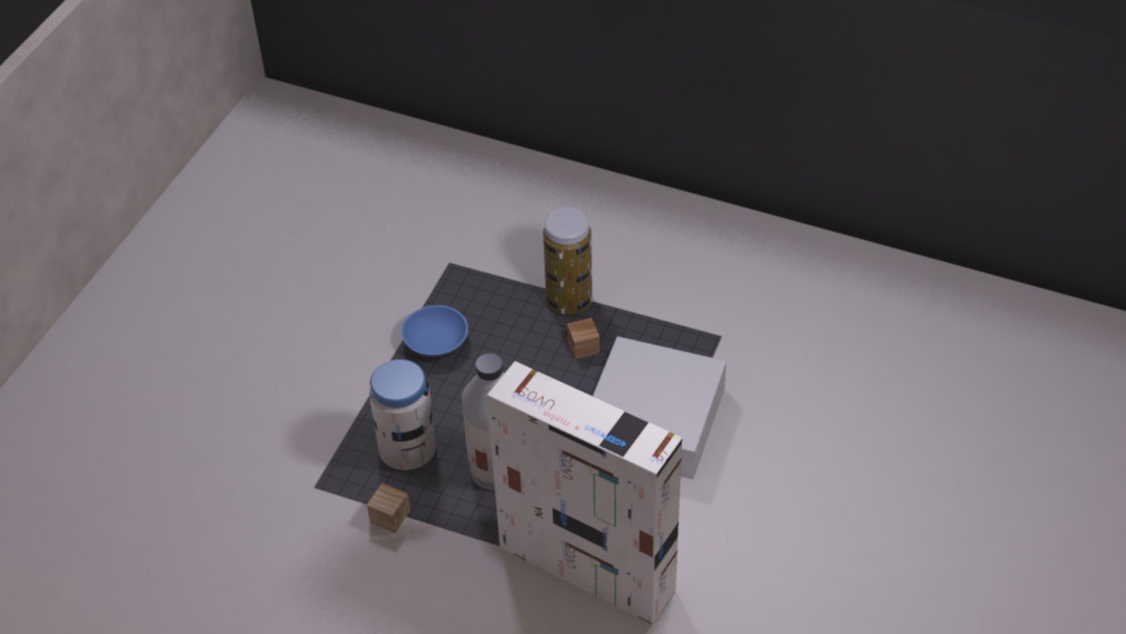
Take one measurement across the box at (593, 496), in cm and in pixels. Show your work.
Actual size ≈ 22.2 cm
Opposite edges: (491, 450), (677, 535)
Size in pixels = √((677 - 491)² + (535 - 450)²) = 205 px
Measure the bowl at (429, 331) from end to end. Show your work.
Actual size ≈ 8.5 cm
Opposite edges: (401, 331), (467, 331)
Size in pixels = 467 - 401 = 66 px
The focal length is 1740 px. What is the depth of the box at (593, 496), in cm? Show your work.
Depth = focal length × actual size / size in pixels = 1740 × 22.2 / 205 = 188.4 cm
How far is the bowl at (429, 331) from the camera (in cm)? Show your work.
Depth = focal length × actual size / size in pixels = 1740 × 8.5 / 66 = 224.1 cm
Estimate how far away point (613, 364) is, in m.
2.151
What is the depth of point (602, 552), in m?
1.913
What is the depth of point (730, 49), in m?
2.239
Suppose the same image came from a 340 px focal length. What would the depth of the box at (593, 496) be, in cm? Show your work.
Depth = focal length × actual size / size in pixels = 340 × 22.2 / 205 = 36.8 cm
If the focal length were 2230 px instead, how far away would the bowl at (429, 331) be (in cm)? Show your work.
Depth = focal length × actual size / size in pixels = 2230 × 8.5 / 66 = 287.2 cm
